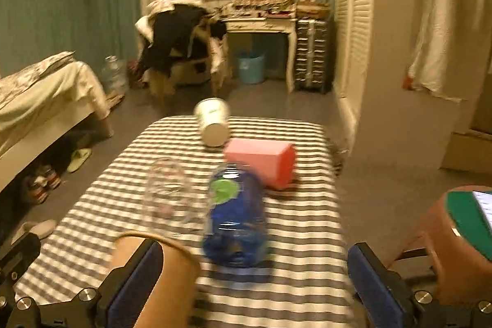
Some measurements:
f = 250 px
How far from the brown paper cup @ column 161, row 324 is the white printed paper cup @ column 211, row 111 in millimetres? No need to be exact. A string stretched from the white printed paper cup @ column 211, row 111 to the brown paper cup @ column 161, row 324 would measure 373 millimeters.
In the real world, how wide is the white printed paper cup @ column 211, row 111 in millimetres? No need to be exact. The white printed paper cup @ column 211, row 111 measures 54 millimeters across.
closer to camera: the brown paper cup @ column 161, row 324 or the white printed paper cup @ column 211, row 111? Of the brown paper cup @ column 161, row 324 and the white printed paper cup @ column 211, row 111, the shallower in depth is the brown paper cup.
